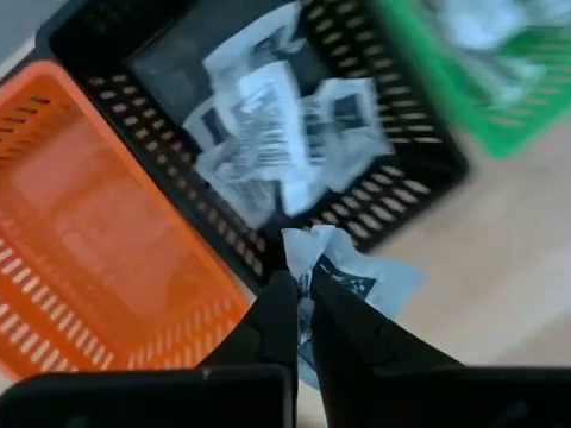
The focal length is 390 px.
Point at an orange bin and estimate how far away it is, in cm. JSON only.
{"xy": [41, 245], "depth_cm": 21.5}
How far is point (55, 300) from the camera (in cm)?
21.8
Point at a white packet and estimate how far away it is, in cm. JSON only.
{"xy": [248, 195], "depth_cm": 19.4}
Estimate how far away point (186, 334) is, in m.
0.217
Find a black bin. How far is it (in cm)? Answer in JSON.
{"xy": [101, 33], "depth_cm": 15.7}
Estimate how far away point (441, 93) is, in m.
0.156
